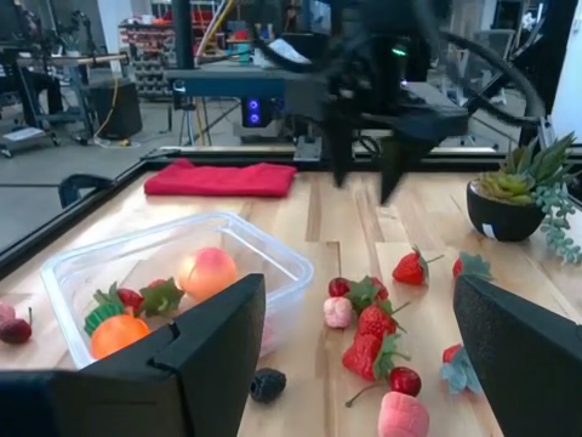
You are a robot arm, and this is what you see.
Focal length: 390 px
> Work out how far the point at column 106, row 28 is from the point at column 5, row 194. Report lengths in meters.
My estimate is 2.391 m.
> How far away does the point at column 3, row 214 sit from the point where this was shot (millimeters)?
I'd estimate 2754 mm.
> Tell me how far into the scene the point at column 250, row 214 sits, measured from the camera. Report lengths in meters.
Maybe 0.588 m.
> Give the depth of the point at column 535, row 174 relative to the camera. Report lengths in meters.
0.452 m from the camera.
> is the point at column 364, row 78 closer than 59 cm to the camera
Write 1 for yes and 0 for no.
1
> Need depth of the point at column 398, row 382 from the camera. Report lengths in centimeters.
26.5 cm or so.
